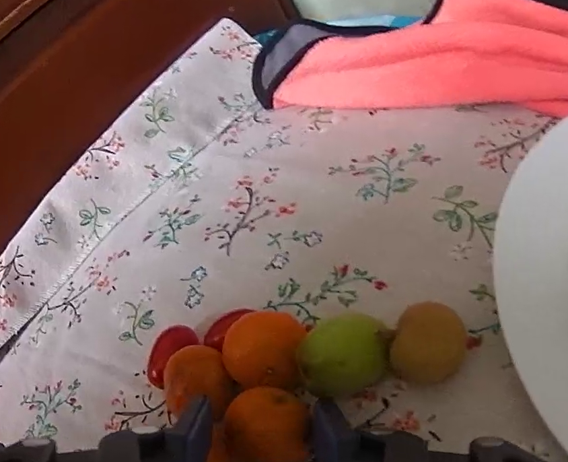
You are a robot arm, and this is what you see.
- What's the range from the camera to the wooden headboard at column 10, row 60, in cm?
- The depth is 29.9 centimetres.
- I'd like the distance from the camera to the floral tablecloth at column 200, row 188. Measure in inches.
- It's about 12.4 inches away.
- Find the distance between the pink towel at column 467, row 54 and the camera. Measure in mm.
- Depth: 255 millimetres.
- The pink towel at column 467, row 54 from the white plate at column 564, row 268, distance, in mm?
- It's about 144 millimetres.
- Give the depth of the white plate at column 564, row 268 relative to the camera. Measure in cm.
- About 16.3 centimetres from the camera.
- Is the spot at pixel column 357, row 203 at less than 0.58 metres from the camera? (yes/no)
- yes
